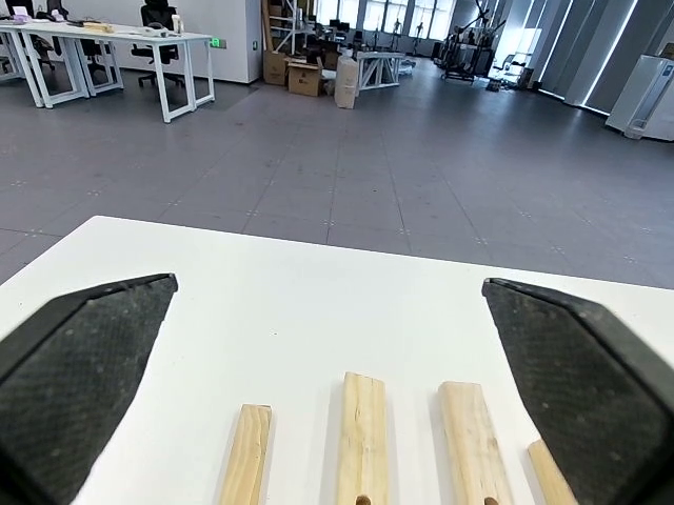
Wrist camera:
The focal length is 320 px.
Along the camera's viewing axis, the point at (30, 293) is 0.33m out.
Judging by eye, the point at (236, 310) is 0.35m from the camera.
The point at (226, 243) and the point at (77, 281) are 0.17m apart.
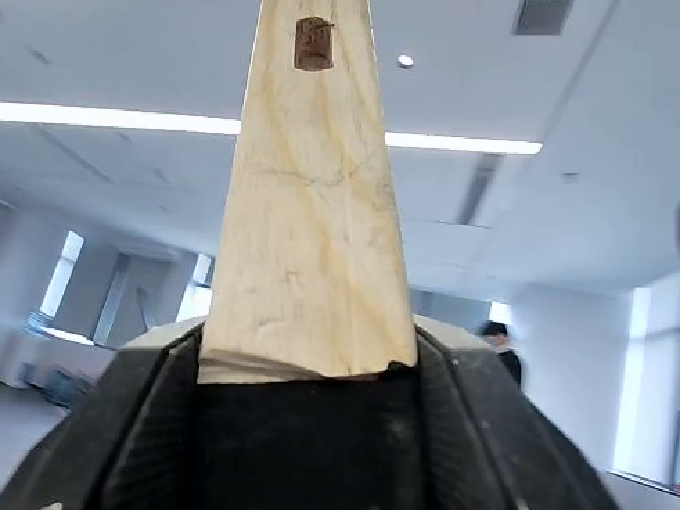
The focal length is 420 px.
Along the camera's viewing axis, the point at (391, 460) is 0.07m out.
Judging by eye, the point at (345, 412) is 0.07m from the camera.
The point at (484, 377) and the point at (376, 264) are 0.03m apart.
